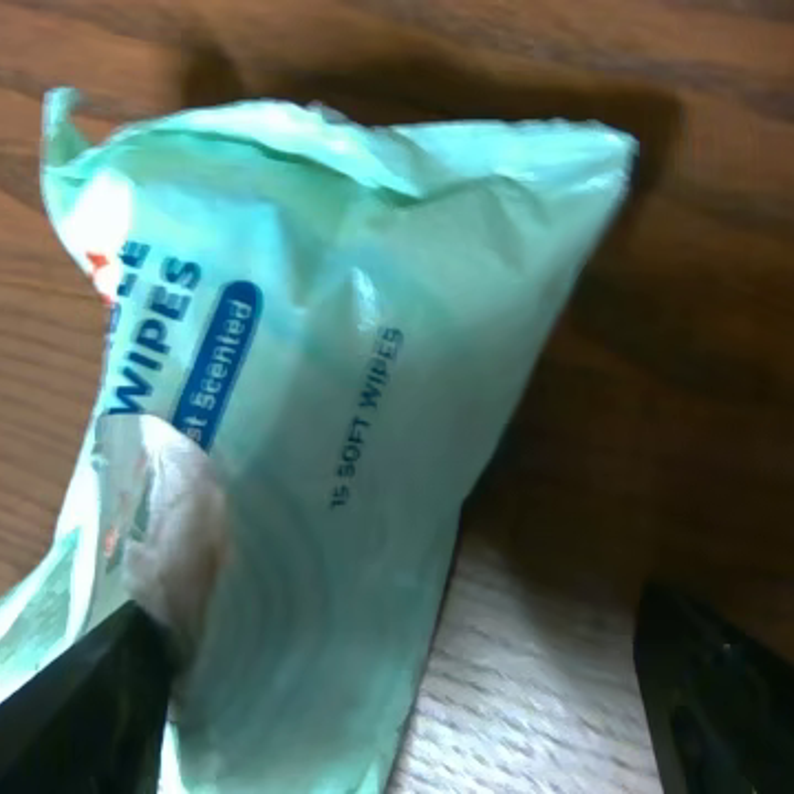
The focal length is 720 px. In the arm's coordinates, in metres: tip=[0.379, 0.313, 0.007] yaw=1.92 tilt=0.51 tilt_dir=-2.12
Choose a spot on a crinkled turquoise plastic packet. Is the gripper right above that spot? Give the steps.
Crinkled turquoise plastic packet: pixel (331, 263)
Where the gripper would land: (384, 656)
Error right in the image ≈ 0.001 m
Error up in the image ≈ 0.049 m
Image right, in the arm's axes = (cos(yaw), sin(yaw)) = (cos(1.92), sin(1.92)) = (-0.342, 0.940)
Image up, in the arm's axes = (-sin(yaw), cos(yaw)) = (-0.940, -0.342)
Move = error right × image right + error up × image up = 0.001 × (-0.342, 0.940) + 0.049 × (-0.940, -0.342) = (-0.046, -0.016) m
Target = tip + move = (0.379, 0.313) + (-0.046, -0.016) = (0.333, 0.297) m
Distance to move = √((-0.046)² + (-0.016)²) = 0.049 m
Lined up (within 0.02 m)? 0.049 ≥ 0.02, so no
